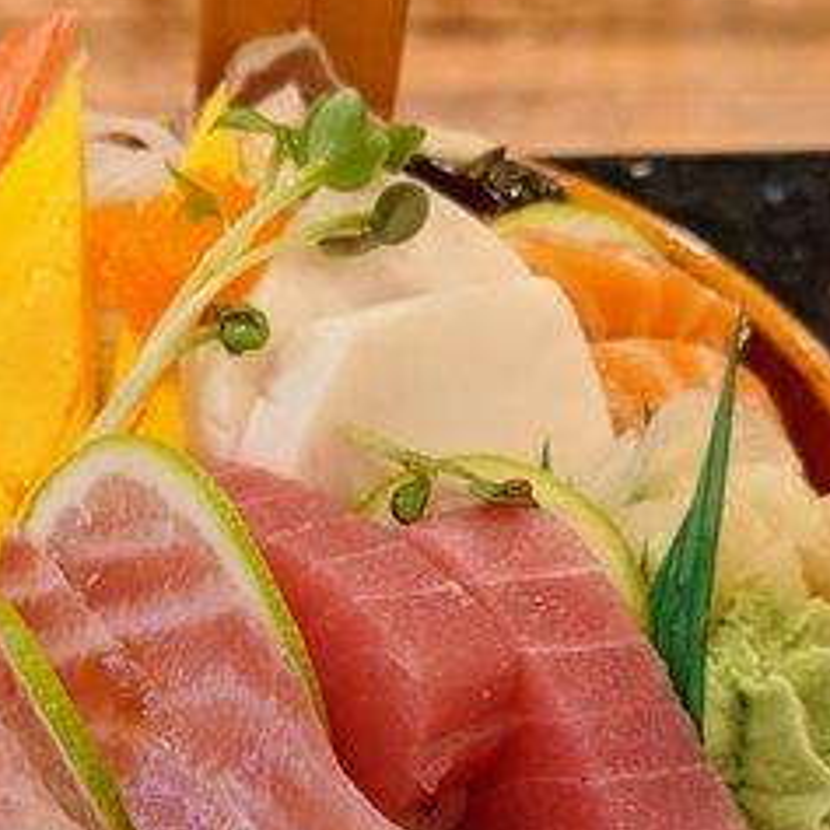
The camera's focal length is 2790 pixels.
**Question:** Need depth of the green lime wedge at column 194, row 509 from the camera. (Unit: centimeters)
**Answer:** 37.2 cm.

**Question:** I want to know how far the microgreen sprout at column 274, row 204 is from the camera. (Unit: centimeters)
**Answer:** 40.7 cm.

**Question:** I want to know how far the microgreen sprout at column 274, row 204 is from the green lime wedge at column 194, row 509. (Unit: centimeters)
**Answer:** 5.8 cm.

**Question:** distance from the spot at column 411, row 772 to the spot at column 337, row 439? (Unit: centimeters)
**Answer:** 5.5 cm.

